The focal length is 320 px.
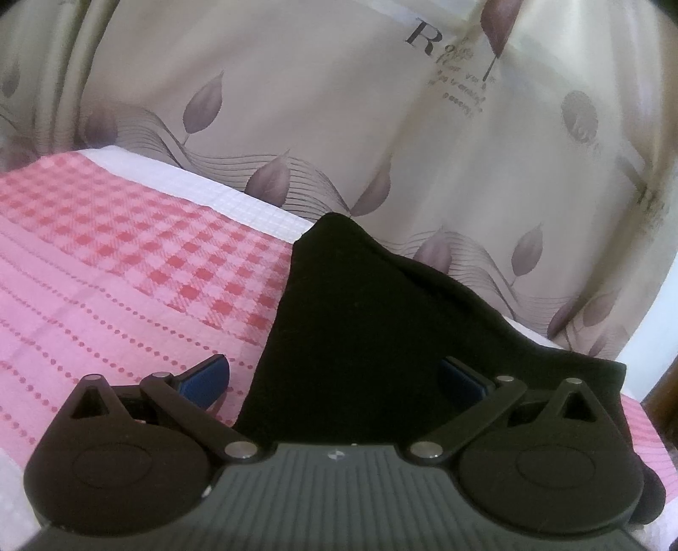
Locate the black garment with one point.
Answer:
[360,318]

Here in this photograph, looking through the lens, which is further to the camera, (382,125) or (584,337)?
(584,337)

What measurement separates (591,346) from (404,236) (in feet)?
1.543

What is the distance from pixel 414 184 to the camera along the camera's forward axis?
1.188 feet

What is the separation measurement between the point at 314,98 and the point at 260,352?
1.023ft

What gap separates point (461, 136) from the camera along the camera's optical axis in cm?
32.6

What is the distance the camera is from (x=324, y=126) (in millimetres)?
357

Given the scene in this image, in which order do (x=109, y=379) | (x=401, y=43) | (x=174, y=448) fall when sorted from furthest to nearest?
(x=401, y=43) → (x=109, y=379) → (x=174, y=448)

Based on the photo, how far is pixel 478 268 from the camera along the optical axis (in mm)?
429

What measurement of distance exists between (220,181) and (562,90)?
50.1 cm

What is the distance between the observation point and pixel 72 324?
0.413ft

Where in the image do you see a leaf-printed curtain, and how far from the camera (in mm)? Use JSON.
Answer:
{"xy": [297, 106], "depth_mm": 348}

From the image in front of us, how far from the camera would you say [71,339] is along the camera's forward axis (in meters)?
0.119

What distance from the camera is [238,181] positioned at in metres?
0.399

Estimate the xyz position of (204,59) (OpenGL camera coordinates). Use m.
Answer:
(-0.172, 0.294, -0.312)

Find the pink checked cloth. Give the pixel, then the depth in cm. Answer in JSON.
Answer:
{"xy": [127, 254], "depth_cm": 19.5}

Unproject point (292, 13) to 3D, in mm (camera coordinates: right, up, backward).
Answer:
(-53, 335, -283)

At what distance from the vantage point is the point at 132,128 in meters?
0.349

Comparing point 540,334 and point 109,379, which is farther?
point 540,334

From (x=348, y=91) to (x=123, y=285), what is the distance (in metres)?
0.324
